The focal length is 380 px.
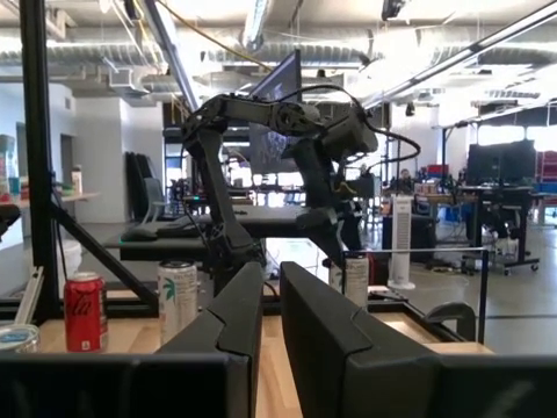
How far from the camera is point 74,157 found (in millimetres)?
4967

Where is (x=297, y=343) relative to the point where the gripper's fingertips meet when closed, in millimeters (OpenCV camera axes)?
(6, 13, -17)

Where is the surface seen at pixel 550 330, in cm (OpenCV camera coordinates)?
(199.6, 89.6, 298.1)

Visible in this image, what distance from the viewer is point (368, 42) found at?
4.369 meters

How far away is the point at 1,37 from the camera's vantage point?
3815 mm

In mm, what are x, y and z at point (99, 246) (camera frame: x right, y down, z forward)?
(-356, 75, 713)

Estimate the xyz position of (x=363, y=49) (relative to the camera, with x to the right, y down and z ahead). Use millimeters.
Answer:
(953, -1806, 4384)

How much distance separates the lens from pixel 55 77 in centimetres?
464.3

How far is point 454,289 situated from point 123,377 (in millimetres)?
4346

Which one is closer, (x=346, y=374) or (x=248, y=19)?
(x=346, y=374)

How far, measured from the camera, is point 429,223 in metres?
4.740

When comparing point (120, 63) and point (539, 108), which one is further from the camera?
point (539, 108)

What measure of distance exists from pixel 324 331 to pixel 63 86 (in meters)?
5.893

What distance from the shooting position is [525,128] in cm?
546.9

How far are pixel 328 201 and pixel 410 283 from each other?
379.7cm

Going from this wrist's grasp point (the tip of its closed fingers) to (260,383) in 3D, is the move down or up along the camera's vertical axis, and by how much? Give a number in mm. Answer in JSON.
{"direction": "down", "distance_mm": 217}

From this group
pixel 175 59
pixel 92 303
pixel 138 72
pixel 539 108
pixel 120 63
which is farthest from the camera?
pixel 539 108

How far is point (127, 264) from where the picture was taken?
46.97 inches

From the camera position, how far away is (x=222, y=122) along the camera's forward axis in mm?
736

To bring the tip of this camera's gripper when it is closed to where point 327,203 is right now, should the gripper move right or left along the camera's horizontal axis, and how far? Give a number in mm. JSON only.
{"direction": "right", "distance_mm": 77}

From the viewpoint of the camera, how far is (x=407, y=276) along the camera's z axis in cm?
437.1

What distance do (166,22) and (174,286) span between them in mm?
3702

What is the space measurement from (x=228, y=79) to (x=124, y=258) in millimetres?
4398

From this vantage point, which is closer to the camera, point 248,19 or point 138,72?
point 248,19

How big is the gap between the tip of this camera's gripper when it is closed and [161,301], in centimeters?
46.3

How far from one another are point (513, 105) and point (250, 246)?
19.730 feet

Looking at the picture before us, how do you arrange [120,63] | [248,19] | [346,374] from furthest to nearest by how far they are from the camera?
[120,63], [248,19], [346,374]
